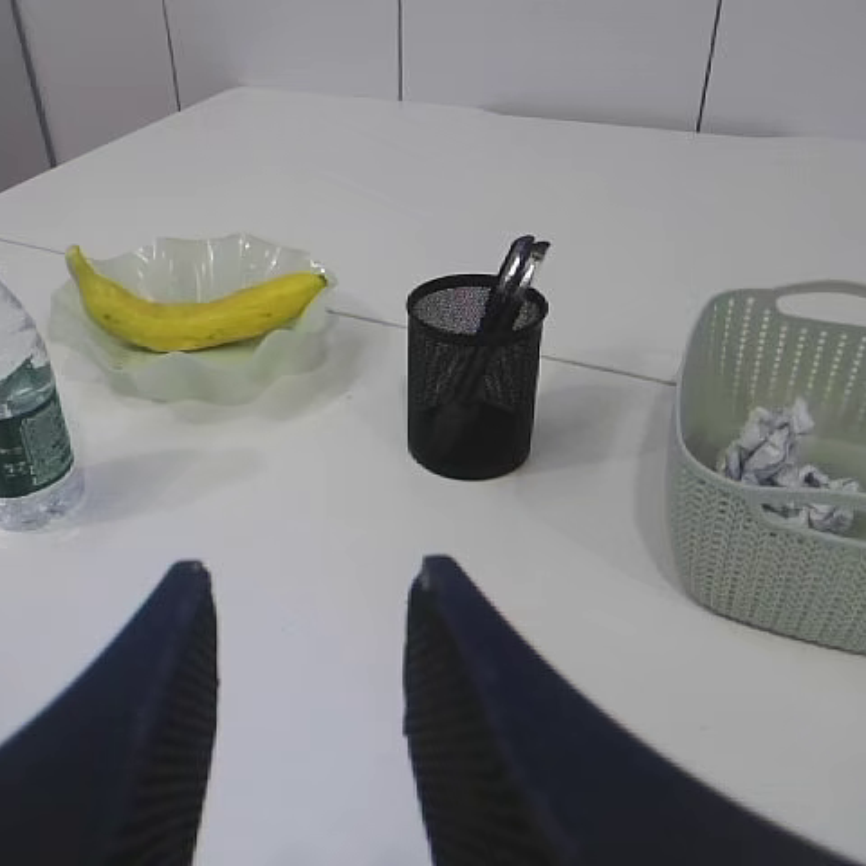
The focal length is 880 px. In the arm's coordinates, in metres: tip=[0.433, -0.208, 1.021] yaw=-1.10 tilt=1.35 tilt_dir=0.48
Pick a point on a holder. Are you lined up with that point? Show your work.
Holder: at (473, 377)
Going straight down, the gripper lands: below the picture
Gap right in the picture: about 0.094 m
Gap up in the picture: about 0.329 m
Picture right, in the arm's axes = (cos(yaw), sin(yaw)) = (cos(-1.10), sin(-1.10)) = (0.454, -0.891)
Picture up, in the arm's axes = (-sin(yaw), cos(yaw)) = (0.891, 0.454)
Move = gap right * picture right + gap up * picture up = 0.094 * (0.454, -0.891) + 0.329 * (0.891, 0.454) = (0.336, 0.066) m
Goal = tip + move = (0.433, -0.208) + (0.336, 0.066) = (0.769, -0.142) m
Length of the move = sqrt(0.336^2 + 0.066^2) = 0.342 m
Lined up (within 0.02 m)? 0.342 >= 0.02, so no
